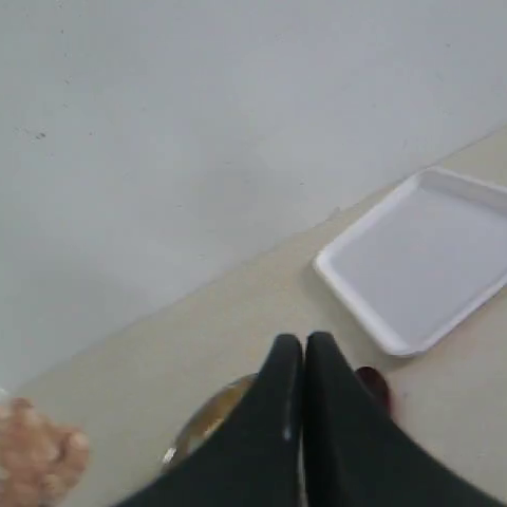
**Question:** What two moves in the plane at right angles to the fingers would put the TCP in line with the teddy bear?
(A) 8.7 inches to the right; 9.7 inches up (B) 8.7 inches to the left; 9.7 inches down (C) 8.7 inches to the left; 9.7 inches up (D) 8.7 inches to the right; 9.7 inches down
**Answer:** (B)

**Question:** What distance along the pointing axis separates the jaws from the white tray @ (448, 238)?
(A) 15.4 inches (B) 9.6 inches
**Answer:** (A)

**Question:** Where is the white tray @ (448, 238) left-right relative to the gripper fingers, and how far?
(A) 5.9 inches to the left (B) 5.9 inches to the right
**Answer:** (B)

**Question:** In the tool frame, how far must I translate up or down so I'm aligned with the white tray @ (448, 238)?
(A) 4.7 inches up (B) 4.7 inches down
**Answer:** (B)

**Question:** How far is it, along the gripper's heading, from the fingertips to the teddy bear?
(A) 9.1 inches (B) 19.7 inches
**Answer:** (A)

